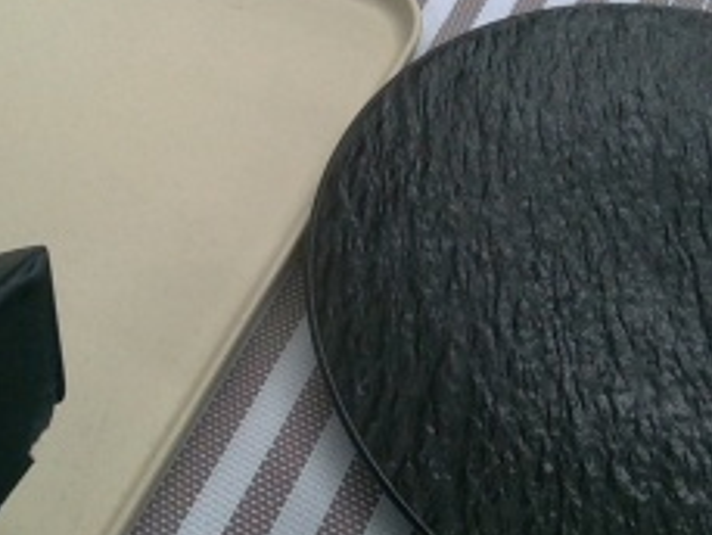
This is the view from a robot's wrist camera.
depth of the plate near <638, 262>
A) 0.36 meters
B) 0.21 meters
B)
Compute the norm of the vector from the spot at <595, 250> to the spot at <113, 349>.
A) 0.33 meters
B) 0.15 meters
B)
What depth does the camera see the spot at <113, 349> at?
A) 0.51 meters
B) 0.21 meters
C) 0.33 meters
B)
What distance is the spot at <247, 318> from the camera at?
A) 0.06 meters
B) 0.11 meters
C) 0.39 meters
D) 0.20 meters
D)
